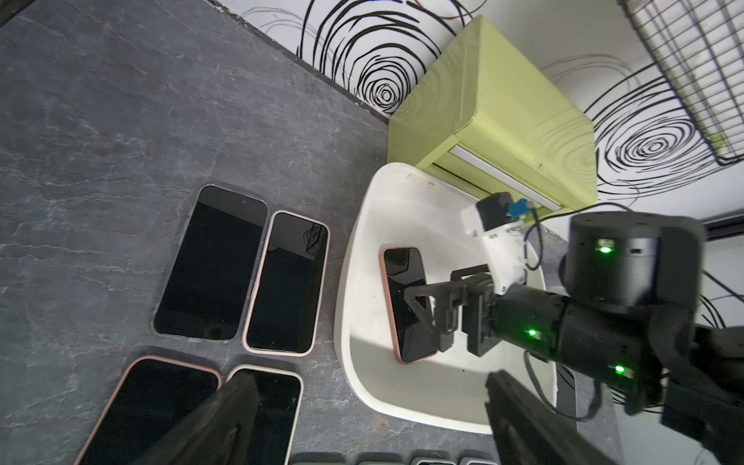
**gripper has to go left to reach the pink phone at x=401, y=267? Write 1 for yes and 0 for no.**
0

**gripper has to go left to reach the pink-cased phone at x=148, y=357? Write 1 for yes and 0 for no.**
1

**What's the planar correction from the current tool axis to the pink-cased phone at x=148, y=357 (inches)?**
left by 7.5 inches, then down by 4.0 inches

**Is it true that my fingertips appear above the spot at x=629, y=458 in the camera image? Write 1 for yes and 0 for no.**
1

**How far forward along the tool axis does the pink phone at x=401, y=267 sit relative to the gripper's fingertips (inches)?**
10.2 inches

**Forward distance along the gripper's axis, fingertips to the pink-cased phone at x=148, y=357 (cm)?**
9.4 centimetres

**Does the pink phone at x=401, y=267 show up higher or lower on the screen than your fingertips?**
higher

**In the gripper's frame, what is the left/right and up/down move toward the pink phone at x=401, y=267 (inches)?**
right by 1.9 inches, then down by 4.9 inches

